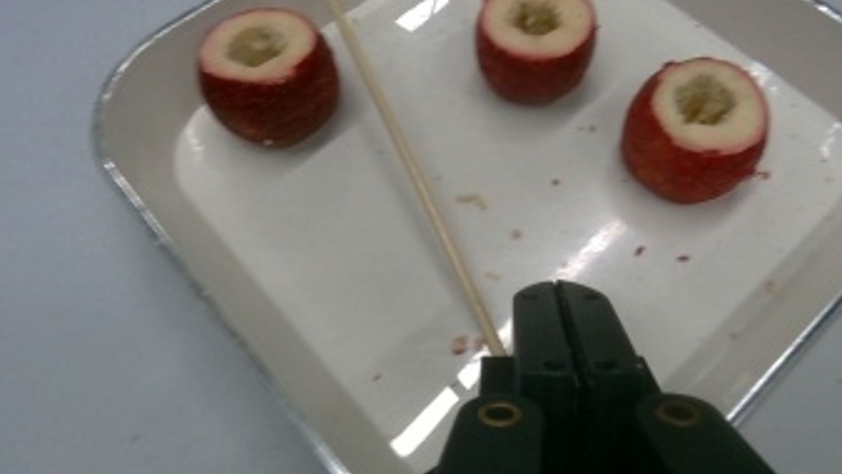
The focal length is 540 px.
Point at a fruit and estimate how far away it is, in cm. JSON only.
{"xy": [267, 81], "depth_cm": 11.6}
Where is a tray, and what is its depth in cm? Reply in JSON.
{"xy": [290, 228], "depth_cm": 12.5}
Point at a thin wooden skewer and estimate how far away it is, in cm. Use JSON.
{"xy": [389, 118], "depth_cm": 13.7}
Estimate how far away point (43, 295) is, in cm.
12.2
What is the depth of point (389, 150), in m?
0.133
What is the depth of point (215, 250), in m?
0.120
